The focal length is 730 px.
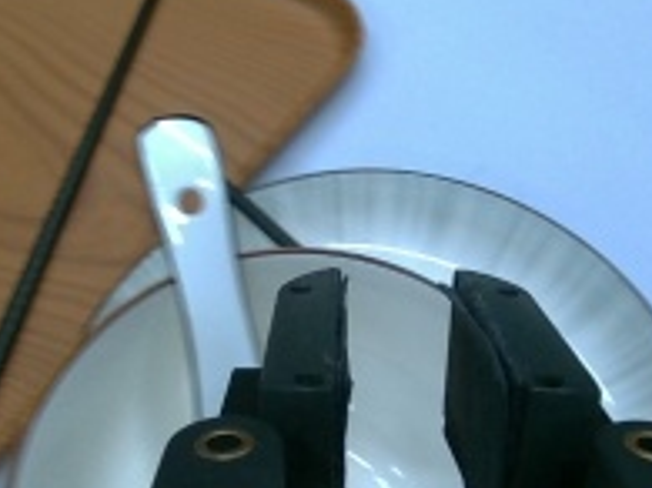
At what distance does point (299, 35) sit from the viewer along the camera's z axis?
30.7cm

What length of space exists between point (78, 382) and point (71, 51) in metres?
0.185

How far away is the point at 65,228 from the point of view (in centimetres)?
25.4

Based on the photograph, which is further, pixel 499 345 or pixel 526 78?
pixel 526 78

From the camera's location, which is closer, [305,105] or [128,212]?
[128,212]

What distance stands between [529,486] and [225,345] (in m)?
0.097

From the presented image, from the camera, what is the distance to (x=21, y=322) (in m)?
0.234

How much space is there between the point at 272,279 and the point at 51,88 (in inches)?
6.49

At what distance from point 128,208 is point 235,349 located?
0.114 metres

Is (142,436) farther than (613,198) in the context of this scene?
No

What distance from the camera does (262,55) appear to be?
11.81 inches

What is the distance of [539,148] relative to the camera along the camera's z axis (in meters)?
0.284

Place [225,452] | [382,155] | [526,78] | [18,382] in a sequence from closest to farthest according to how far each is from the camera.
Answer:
1. [225,452]
2. [18,382]
3. [382,155]
4. [526,78]

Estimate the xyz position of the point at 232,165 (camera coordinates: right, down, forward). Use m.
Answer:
(-0.034, -0.028, 0.271)

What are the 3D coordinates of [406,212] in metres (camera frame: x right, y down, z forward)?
(0.026, -0.010, 0.239)

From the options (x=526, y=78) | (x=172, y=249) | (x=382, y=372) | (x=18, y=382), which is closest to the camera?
(x=172, y=249)

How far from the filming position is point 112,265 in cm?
24.7

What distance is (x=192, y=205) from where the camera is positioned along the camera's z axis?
16.1 centimetres

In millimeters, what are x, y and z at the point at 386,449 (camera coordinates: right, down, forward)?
(16, 56, 194)

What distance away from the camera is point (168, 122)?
0.165 m

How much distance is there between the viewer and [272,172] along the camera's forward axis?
10.71 inches
